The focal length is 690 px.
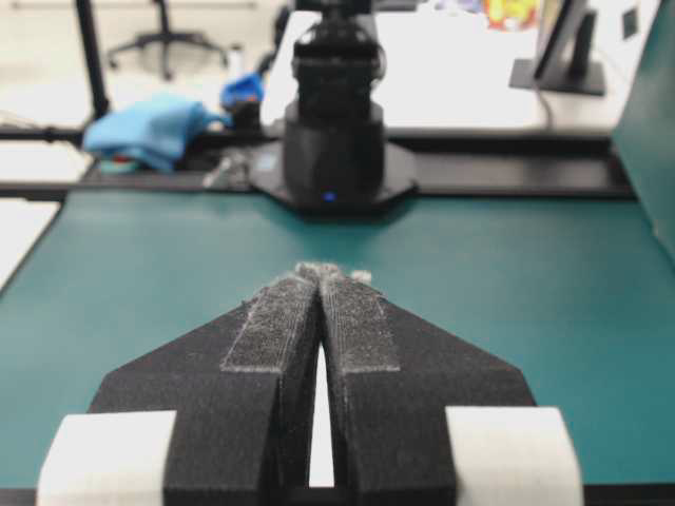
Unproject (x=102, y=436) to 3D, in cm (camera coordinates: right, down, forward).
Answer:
(-2.6, 1.9, 7.7)

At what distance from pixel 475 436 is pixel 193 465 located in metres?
0.03

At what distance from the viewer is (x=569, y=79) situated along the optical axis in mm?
1227

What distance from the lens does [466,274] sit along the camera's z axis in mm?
688

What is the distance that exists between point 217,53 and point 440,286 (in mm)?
3612

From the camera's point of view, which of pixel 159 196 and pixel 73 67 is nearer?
pixel 159 196

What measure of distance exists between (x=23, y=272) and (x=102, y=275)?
0.08 metres

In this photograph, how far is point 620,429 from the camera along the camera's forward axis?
51.3 centimetres

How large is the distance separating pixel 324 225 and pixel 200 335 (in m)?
0.67

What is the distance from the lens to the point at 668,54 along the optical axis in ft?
2.36

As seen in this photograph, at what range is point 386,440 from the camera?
0.251 ft

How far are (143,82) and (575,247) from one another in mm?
3187

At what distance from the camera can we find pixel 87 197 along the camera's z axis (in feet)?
2.64

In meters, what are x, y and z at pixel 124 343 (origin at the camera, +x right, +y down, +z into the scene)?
(-0.177, 0.068, 0.581)

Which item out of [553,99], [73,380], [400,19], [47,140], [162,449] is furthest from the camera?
[400,19]

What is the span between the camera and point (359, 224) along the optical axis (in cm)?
76.9

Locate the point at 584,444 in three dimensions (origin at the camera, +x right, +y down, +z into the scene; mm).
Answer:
(183, 132, 499)

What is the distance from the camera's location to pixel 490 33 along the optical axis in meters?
1.51

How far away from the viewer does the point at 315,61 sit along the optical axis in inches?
28.47

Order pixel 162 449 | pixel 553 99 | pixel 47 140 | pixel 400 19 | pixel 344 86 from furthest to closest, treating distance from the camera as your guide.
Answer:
pixel 400 19 > pixel 553 99 > pixel 47 140 > pixel 344 86 > pixel 162 449

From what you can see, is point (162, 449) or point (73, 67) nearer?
point (162, 449)

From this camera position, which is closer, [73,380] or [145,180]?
[73,380]

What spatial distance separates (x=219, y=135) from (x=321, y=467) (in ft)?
1.87
